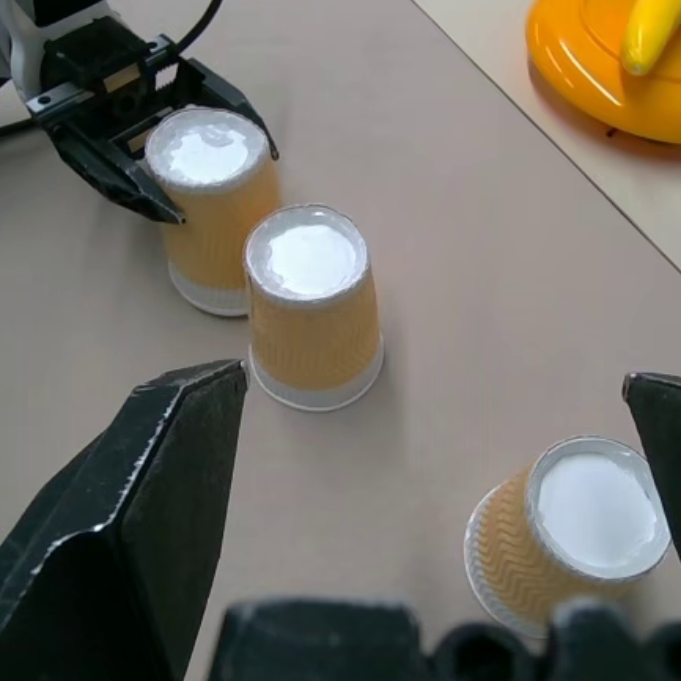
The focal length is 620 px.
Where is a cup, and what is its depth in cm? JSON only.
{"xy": [579, 524], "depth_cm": 21.4}
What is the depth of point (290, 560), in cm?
27.7
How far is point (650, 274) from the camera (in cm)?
37.8
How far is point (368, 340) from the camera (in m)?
0.297
